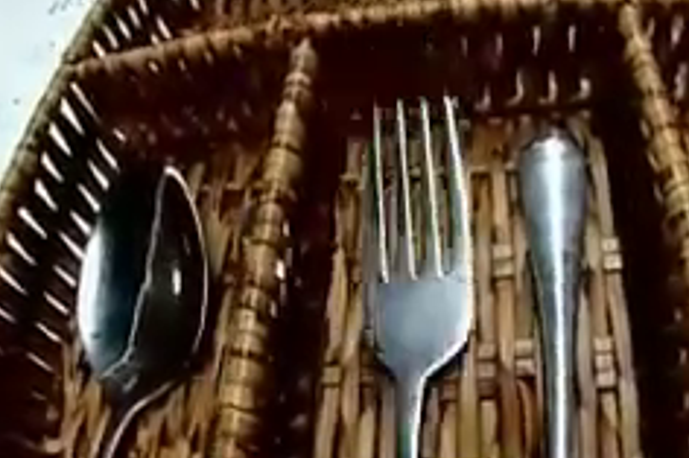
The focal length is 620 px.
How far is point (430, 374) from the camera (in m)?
0.131
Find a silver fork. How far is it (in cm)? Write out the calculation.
Position in the image: (421, 307)
Edge pixels: (378, 352), (459, 352)
Size in the image = 459 - 378 = 81 px
Physical size ≈ 1.8 cm
Distance from the camera = focal length × physical size / size in the image = 620 × 1.8 / 81 = 13.8 cm
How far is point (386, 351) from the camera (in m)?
0.135
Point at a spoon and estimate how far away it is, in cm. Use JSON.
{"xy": [141, 299], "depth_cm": 14.3}
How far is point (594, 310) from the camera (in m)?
0.140
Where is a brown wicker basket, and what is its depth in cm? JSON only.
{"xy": [640, 51], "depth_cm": 13.0}
